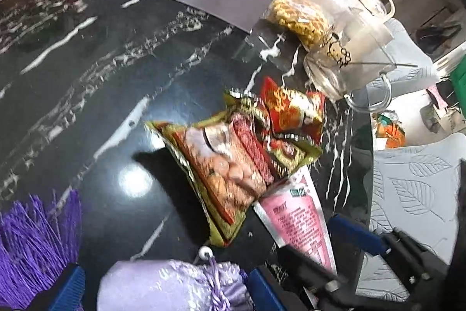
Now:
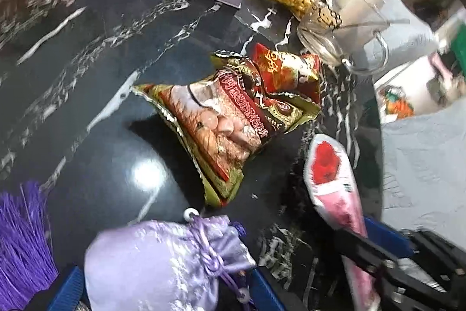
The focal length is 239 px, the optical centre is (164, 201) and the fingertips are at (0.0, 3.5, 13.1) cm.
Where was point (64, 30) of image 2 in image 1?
[73, 40]
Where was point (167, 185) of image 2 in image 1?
[171, 220]
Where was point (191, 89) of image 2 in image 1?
[206, 134]
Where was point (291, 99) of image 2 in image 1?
[296, 141]
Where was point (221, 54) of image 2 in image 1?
[234, 93]
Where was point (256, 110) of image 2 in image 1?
[264, 156]
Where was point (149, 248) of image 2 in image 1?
[171, 288]
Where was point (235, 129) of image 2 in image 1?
[244, 177]
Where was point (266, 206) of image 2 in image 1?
[261, 243]
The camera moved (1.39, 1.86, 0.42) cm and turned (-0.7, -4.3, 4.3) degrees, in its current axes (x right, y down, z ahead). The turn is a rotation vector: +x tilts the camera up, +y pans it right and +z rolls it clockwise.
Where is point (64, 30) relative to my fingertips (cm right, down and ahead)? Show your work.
Same point in image 1: (73, 40)
Lens distortion: too large to triangulate
Depth by eye ≈ 15.4 cm
Right of the camera ≈ -8.7 cm
Down from the camera ≈ -14.9 cm
Offset = (right, down, depth) - fingertips = (-8.7, -14.9, 15.4) - (0.0, 3.5, 13.1) = (-8.7, -18.4, 2.3) cm
Would closing now pinch that exact spot? no
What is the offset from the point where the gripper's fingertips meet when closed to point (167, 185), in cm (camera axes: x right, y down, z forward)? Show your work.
Same point in image 1: (171, 220)
Lens distortion: small
Corrected for the turn = (171, 220) rotated by (0.7, 4.3, -4.3) degrees = (190, 216)
Shift in y = 216 - 185 = 31 px
Pixels from centre = 216 - 201 = 15 px
Depth = (focal length · move down - pixels from centre · move ahead) / shift = (239 · 1.86 - 15 · 0.42) / 31 = (444.54 - 6.3) / 31 = 438.24 / 31 = 14.1 cm
Right of the camera = (x - centre x) · depth / focal length = (167 - 164) · 14.1 / 239 = 0.2 cm
Down from the camera = (y - centre y) · depth / focal length = (185 - 201) · 14.1 / 239 = -0.9 cm
Offset = (right, down, depth) - fingertips = (0.2, -0.9, 14.1) - (0.0, 3.5, 13.1) = (0.2, -4.4, 1.0) cm
Would closing now pinch that exact spot? no
